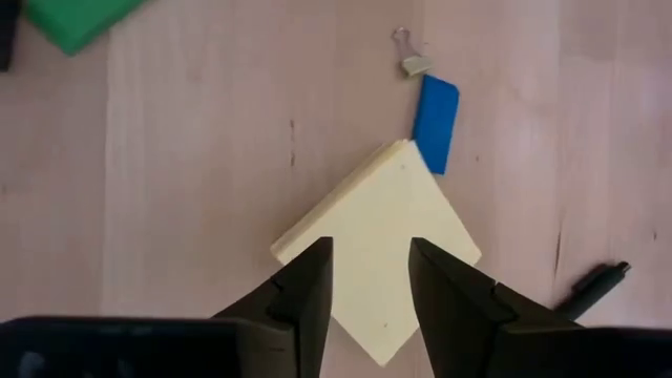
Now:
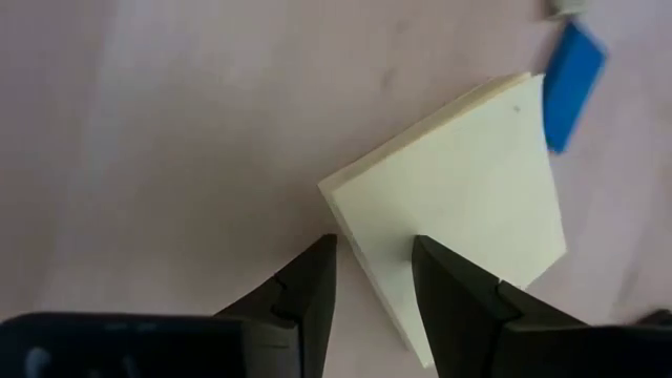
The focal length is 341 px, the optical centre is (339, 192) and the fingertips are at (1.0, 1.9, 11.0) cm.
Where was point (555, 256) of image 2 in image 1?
[476, 259]
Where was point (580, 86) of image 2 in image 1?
[444, 120]
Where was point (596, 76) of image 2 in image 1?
[457, 109]
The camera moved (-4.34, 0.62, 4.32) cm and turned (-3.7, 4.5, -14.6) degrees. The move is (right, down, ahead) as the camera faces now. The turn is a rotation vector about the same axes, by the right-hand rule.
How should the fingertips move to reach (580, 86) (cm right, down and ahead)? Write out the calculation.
In image 1: (444, 120)
Lens distortion: small
Corrected for the turn = (444, 120) rotated by (3.7, -4.5, 14.6) degrees = (434, 124)
Parallax in x = 434 - 580 = -146 px
Pixels from centre = 434 - 339 = 95 px
Depth = (focal length * move right - pixels from centre * move ahead) / parallax = (341 * (-4.34) - 95 * 4.32) / (-146) = (-1479.94 - 410.4) / (-146) = -1890.34 / (-146) = 12.9 cm
Right of the camera = (x - centre x) * depth / focal length = (580 - 339) * 12.9 / 341 = 9.1 cm
Down from the camera = (y - centre y) * depth / focal length = (86 - 192) * 12.9 / 341 = -4.0 cm
Offset = (right, down, depth) - fingertips = (9.1, -4.0, 12.9) - (1.0, 1.9, 11.0) = (8.1, -5.9, 1.9) cm
Between the fingers? no
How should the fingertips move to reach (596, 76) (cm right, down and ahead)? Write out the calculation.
In image 1: (457, 109)
Lens distortion: small
Corrected for the turn = (457, 109) rotated by (3.7, -4.5, 14.6) degrees = (449, 117)
Parallax in x = 449 - 596 = -147 px
Pixels from centre = 449 - 339 = 110 px
Depth = (focal length * move right - pixels from centre * move ahead) / parallax = (341 * (-4.34) - 110 * 4.32) / (-147) = (-1479.94 - 475.2) / (-147) = -1955.14 / (-147) = 13.3 cm
Right of the camera ~ 10.2 cm
Down from the camera ~ -4.6 cm
Offset = (right, down, depth) - fingertips = (10.2, -4.6, 13.3) - (1.0, 1.9, 11.0) = (9.2, -6.5, 2.3) cm
Between the fingers? no
